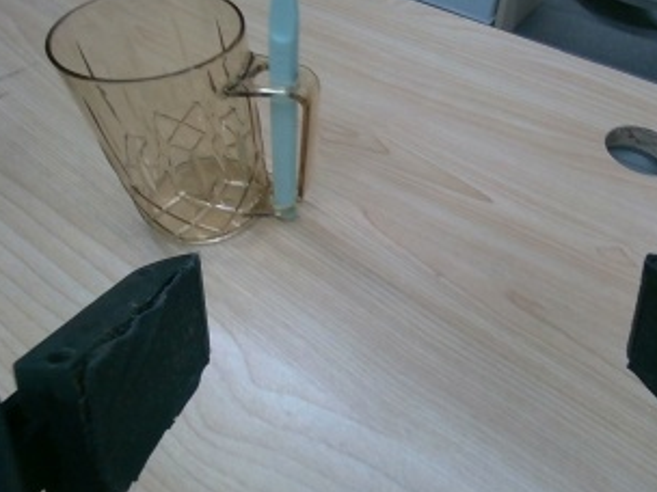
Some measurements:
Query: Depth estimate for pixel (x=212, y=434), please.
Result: 19.7 centimetres
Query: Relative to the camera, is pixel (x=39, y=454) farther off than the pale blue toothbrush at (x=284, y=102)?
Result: no
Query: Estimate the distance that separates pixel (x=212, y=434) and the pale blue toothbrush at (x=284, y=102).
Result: 14.1 centimetres
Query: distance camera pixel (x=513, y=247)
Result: 24.5 centimetres
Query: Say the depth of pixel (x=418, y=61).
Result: 35.8 centimetres
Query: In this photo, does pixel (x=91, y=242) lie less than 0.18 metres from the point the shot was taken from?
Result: no
